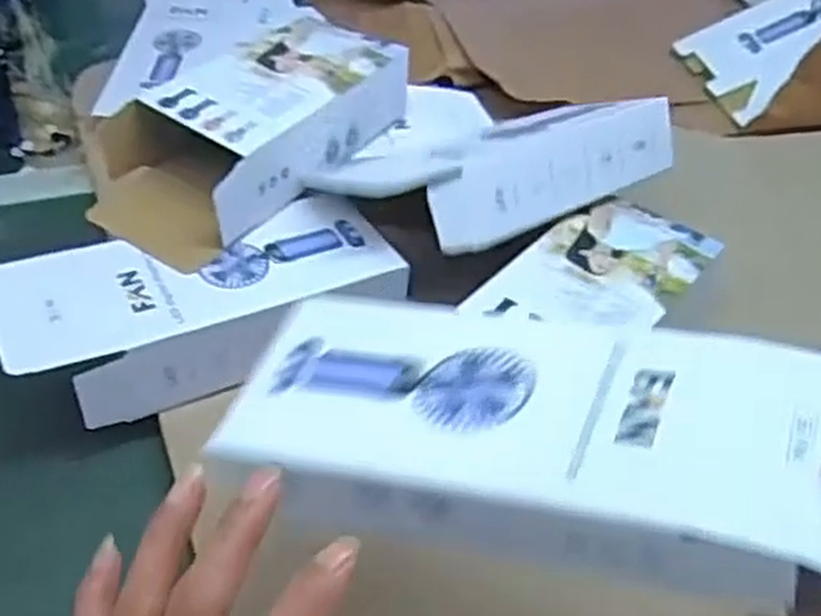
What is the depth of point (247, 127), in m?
0.598
